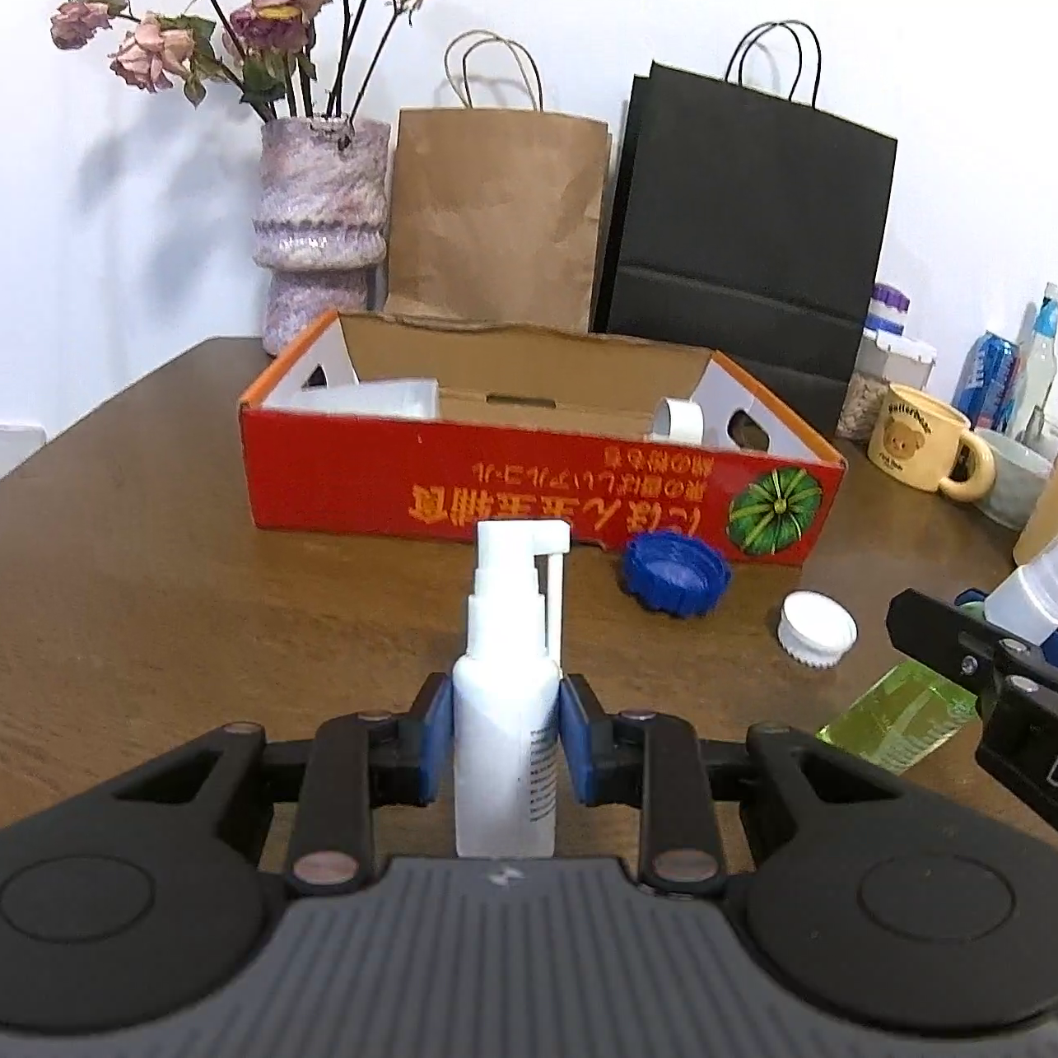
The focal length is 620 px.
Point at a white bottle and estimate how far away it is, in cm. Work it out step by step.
Location: (509, 673)
Edge pixels: (454, 685), (557, 690)
Span in the image = √((557 − 454)² + (690 − 685)²) = 103 px
True span ≈ 2.4 cm
Depth = focal length × true span / span in the image = 620 × 2.4 / 103 = 14.4 cm
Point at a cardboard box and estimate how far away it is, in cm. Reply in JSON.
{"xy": [335, 473], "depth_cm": 29.9}
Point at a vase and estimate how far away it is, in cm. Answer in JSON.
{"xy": [321, 220], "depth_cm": 48.3}
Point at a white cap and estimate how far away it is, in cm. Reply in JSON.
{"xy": [815, 632], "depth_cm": 27.0}
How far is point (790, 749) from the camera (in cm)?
8.8
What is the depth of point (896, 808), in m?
0.06
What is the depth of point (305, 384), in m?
0.37
